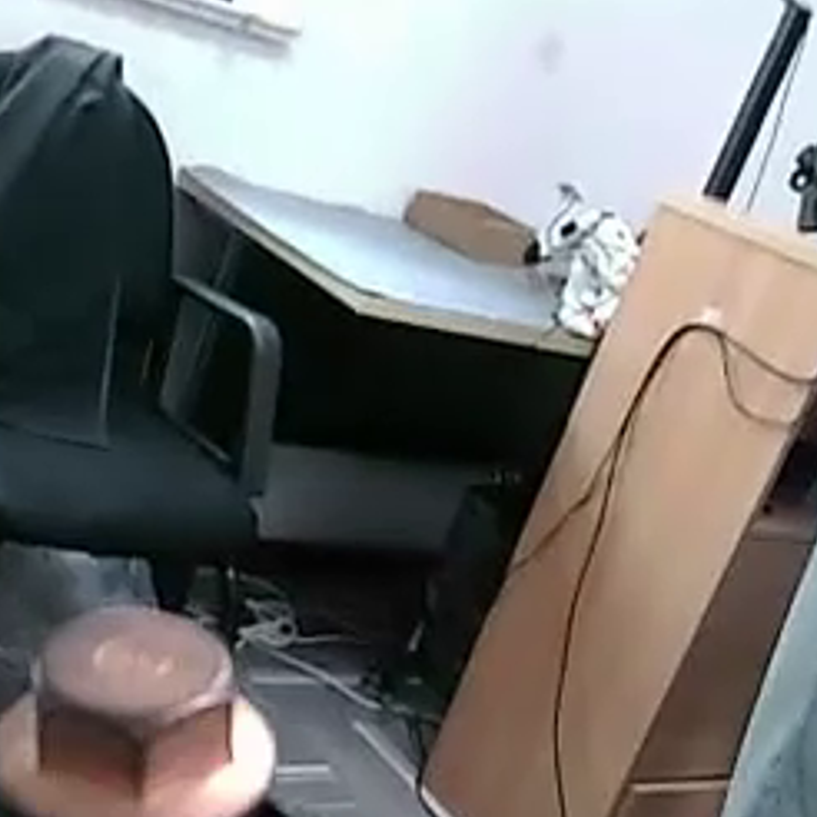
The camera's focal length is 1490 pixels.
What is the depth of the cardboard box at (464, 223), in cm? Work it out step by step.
Actual size ≈ 23.8 cm
Edges: (411, 197), (527, 255)
Size in the image = √((527 − 411)² + (255 − 197)²) = 130 px
Depth = focal length × actual size / size in the image = 1490 × 23.8 / 130 = 272.8 cm
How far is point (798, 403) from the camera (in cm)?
198.5
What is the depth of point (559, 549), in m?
2.332
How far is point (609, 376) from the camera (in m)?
2.274
